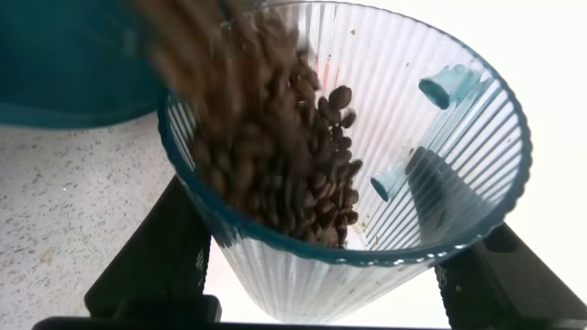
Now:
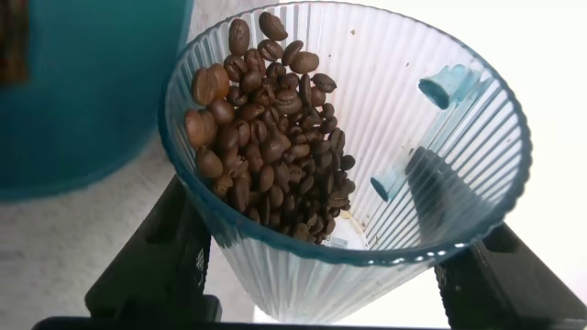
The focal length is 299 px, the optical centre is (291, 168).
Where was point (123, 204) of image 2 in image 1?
[73, 139]
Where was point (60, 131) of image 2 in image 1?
[64, 24]
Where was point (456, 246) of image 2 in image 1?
on the gripper
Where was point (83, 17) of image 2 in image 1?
out of view
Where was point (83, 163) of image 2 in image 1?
[99, 89]
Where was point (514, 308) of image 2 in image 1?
on the gripper
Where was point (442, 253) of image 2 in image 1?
on the gripper
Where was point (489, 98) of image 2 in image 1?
on the gripper
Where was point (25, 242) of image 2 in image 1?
out of view
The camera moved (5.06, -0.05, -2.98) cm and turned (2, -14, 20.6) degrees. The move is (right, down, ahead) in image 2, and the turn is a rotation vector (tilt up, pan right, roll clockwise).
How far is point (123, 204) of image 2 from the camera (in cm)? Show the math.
Match in image 1: (73, 139)
Lens distortion: small
Without the rotation = (73, 139) rotated by (-2, 14, -20.6) degrees = (173, 209)
Parallax in x = 173 - 123 = 50 px
Pixels from centre = 173 - 291 = -118 px
Depth = (focal length * move right - pixels from centre * move ahead) / parallax = (299 * 5.06 - (-118) * (-2.98)) / 50 = (1512.94 - 351.64) / 50 = 1161.3 / 50 = 23.2 cm
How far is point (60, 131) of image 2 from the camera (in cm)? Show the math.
Match in image 1: (64, 24)
Lens distortion: small
Without the rotation = (64, 24) rotated by (-2, 14, -20.6) degrees = (136, 119)
Parallax in x = 136 - 60 = 76 px
Pixels from centre = 136 - 291 = -155 px
Depth = (focal length * move right - pixels from centre * move ahead) / parallax = (299 * 5.06 - (-155) * (-2.98)) / 76 = (1512.94 - 461.9) / 76 = 1051.04 / 76 = 13.8 cm
